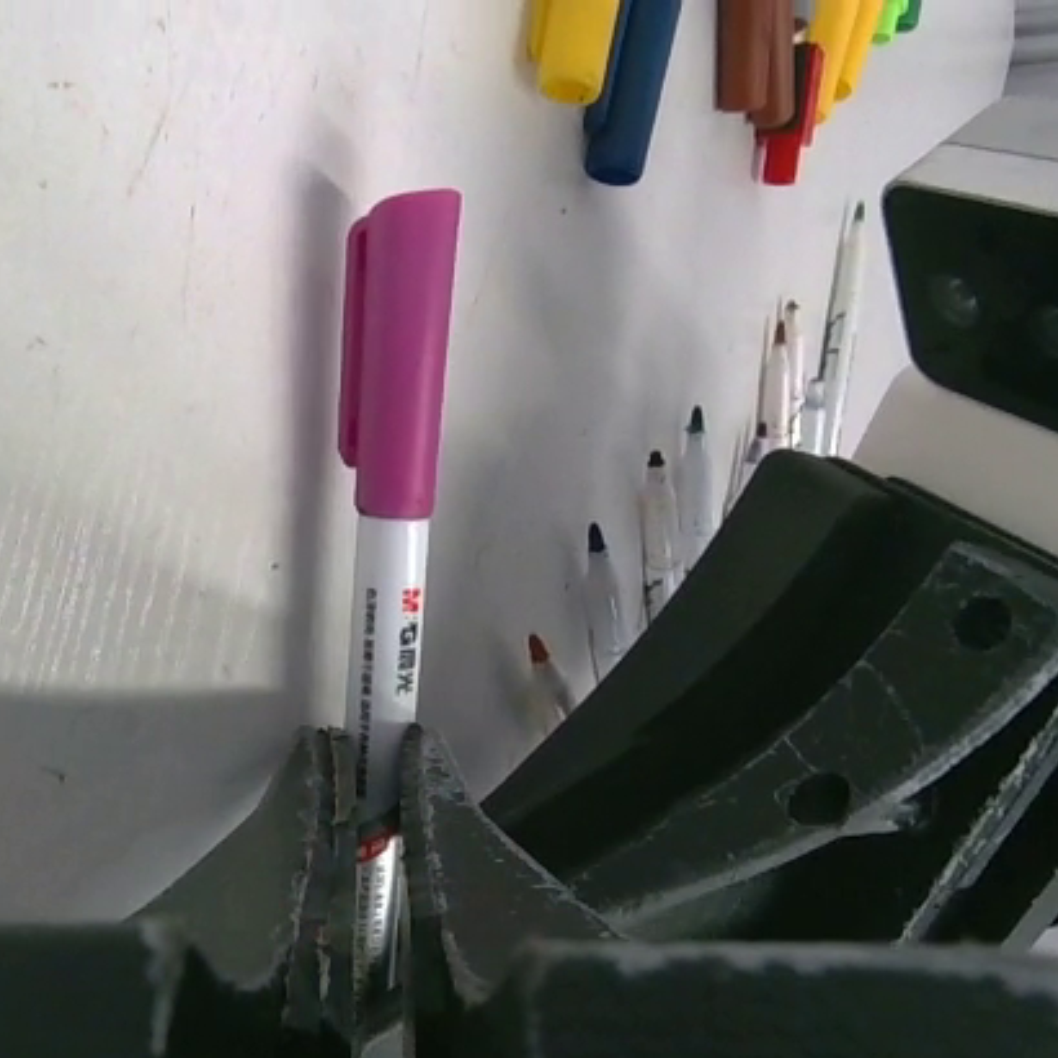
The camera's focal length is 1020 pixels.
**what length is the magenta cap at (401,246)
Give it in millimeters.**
~40 mm

